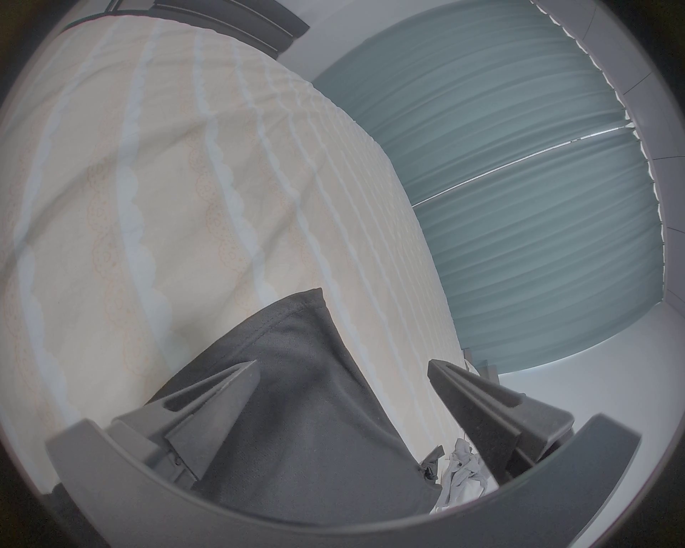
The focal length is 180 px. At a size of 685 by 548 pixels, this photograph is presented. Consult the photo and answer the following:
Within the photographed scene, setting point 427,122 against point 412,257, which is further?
point 427,122

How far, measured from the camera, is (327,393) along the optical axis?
0.140 m

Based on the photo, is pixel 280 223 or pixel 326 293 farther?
pixel 326 293

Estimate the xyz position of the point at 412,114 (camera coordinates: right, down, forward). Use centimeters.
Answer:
(54.0, -123.3, 109.1)

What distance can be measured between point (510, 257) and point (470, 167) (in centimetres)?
70.3

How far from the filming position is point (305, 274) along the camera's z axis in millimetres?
177

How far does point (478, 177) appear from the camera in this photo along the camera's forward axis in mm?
1018

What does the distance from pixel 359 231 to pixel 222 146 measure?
226mm

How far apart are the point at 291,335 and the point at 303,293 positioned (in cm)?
4.1

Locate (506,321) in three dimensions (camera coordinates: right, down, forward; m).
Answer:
(1.296, 0.368, 1.140)

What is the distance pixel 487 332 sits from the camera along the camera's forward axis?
1.239m

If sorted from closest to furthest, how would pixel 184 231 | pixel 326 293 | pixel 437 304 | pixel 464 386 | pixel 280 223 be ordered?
pixel 464 386
pixel 184 231
pixel 280 223
pixel 326 293
pixel 437 304

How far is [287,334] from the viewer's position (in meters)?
0.134

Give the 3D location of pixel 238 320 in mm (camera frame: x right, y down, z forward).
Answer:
(-69, 31, 112)

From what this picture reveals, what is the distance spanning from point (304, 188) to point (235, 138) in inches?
3.86

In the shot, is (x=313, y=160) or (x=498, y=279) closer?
(x=313, y=160)

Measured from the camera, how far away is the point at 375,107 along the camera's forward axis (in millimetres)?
1204

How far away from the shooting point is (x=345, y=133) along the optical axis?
45.6 cm

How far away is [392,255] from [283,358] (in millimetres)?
336

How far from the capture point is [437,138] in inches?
42.12

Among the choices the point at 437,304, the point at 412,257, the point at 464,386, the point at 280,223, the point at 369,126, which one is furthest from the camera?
the point at 369,126

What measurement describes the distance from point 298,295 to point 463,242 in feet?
4.641

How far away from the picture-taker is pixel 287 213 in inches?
7.02
